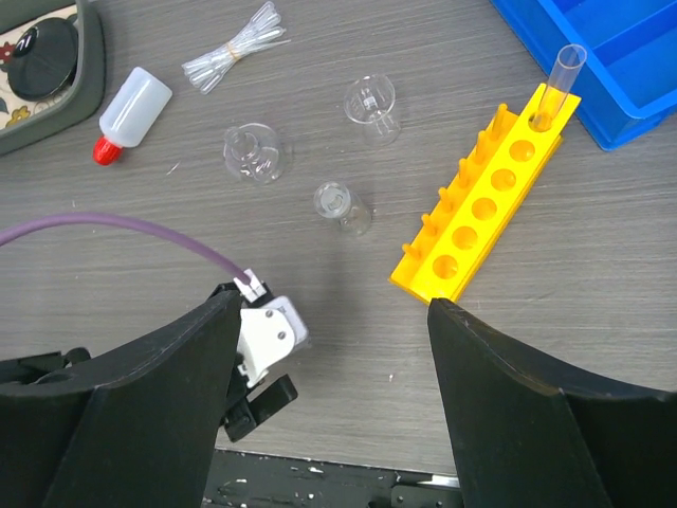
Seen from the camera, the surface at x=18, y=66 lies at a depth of 685 millimetres.
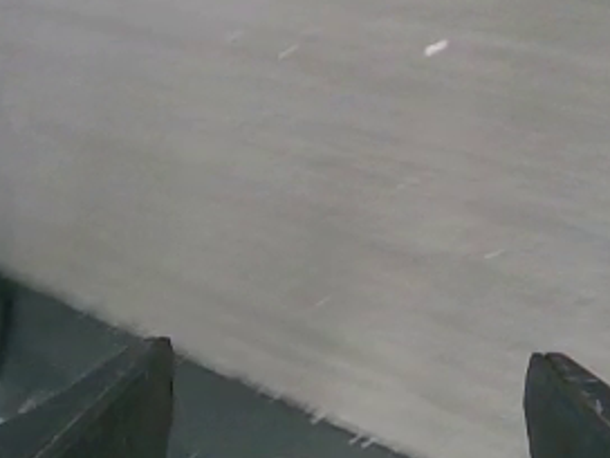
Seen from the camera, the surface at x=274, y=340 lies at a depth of 459 millimetres.
